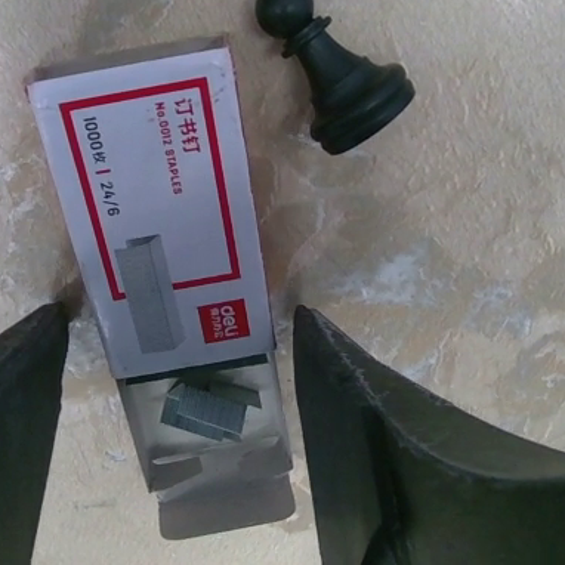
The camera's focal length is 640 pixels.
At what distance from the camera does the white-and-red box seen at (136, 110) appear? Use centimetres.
Close to 11.4 centimetres.
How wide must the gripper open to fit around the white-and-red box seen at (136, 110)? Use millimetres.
Around 36 millimetres across.
